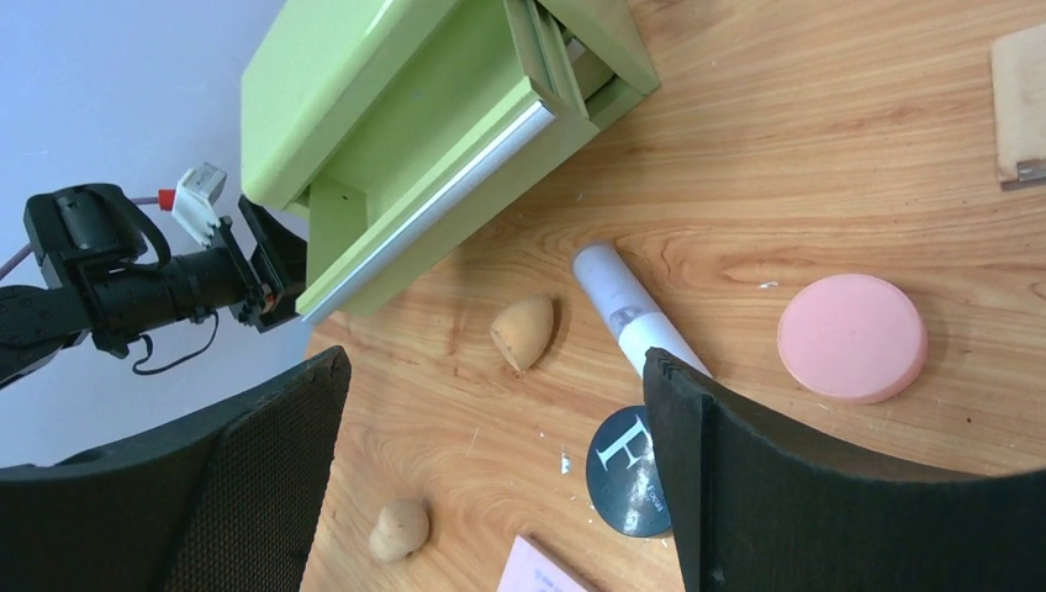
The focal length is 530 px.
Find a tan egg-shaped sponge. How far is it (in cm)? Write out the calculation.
Position in the image: (523, 331)
Edge pixels: (501, 354), (556, 300)
Size in pixels = √((556 − 501)² + (354 − 300)²) = 77 px
Physical size ≈ 5.3 cm
Distance = focal length × physical size ÷ size in pixels = 530 × 5.3 ÷ 77 = 36.5 cm
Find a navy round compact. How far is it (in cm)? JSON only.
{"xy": [629, 474], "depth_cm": 26.4}
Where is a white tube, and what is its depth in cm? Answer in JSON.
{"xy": [629, 310], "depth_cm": 29.3}
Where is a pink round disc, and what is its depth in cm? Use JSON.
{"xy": [852, 337], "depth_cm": 22.0}
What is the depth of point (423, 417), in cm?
45.3
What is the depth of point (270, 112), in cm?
40.1
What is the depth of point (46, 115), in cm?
54.4
